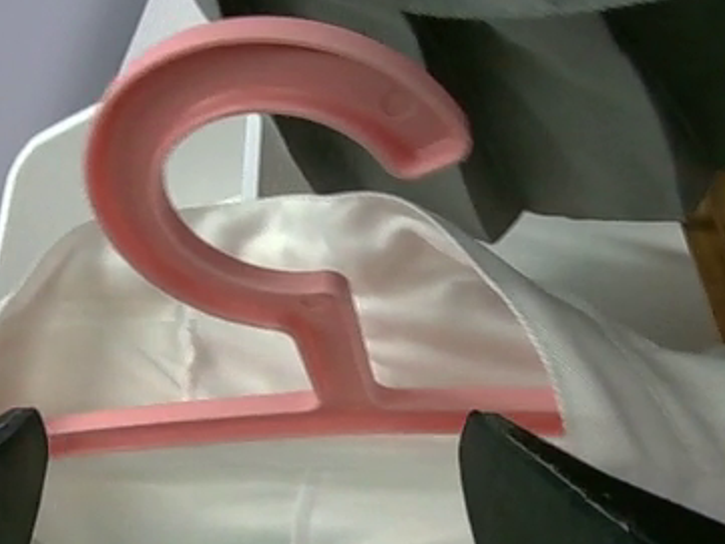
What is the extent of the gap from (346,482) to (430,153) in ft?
0.41

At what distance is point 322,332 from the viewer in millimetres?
185

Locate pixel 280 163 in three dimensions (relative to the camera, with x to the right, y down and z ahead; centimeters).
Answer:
(-5.1, -6.6, 48.7)

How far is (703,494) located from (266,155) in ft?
1.10

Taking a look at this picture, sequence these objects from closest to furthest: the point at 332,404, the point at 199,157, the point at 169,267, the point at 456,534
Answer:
the point at 169,267 → the point at 332,404 → the point at 456,534 → the point at 199,157

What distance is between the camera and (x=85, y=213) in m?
0.67

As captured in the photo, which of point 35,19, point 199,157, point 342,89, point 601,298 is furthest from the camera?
point 35,19

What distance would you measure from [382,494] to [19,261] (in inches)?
18.82

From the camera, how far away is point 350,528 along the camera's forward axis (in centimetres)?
23.8

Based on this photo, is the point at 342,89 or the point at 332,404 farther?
the point at 332,404

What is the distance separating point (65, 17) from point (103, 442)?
803 millimetres

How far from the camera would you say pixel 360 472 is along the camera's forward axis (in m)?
0.24

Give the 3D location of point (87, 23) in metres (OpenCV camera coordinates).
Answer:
(-0.325, -0.295, 0.911)

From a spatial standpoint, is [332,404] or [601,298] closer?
[332,404]

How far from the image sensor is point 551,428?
0.632 feet

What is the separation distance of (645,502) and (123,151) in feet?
0.34

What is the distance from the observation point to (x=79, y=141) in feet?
2.06

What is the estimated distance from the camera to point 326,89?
0.14m

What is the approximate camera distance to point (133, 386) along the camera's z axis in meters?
0.25

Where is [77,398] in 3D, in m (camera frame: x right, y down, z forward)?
(-0.092, 0.041, 0.244)

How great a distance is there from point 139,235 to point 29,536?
0.06 m

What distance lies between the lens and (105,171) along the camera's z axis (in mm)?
146

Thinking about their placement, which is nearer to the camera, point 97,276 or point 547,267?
point 97,276
